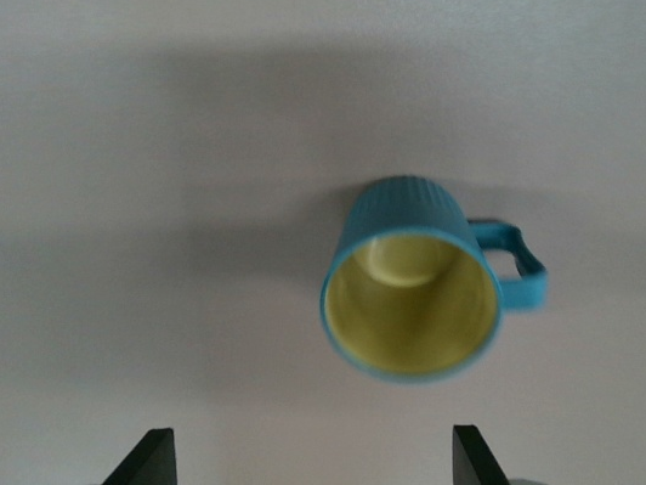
Q1. Can you tell if the cup located at (411,299) is closer to the camera than the surface at (117,323)? Write 1 for yes and 0 for no.
A1. 1

Q2. How far apart are the cup located at (411,299) and the surface at (555,342) in real space, point to point? Tell me briefly.
A2. Approximately 11.3 centimetres.

Q3. How much extra depth does the surface at (37,116) have over the surface at (420,28)? Answer in a sentence.
A3. The surface at (37,116) is farther by 4.9 centimetres.

Q4. Which of the surface at (555,342) and the surface at (47,407) is the camera farther from? Answer in a sentence.
A4. It's the surface at (47,407).

Q5. What is the depth value of the surface at (131,55)? Answer in a sentence.
A5. Its depth is about 28.0 centimetres.

Q6. Calculate the distance from the surface at (131,55) to the surface at (47,407). Tell me briefly.
A6. roughly 30.3 centimetres

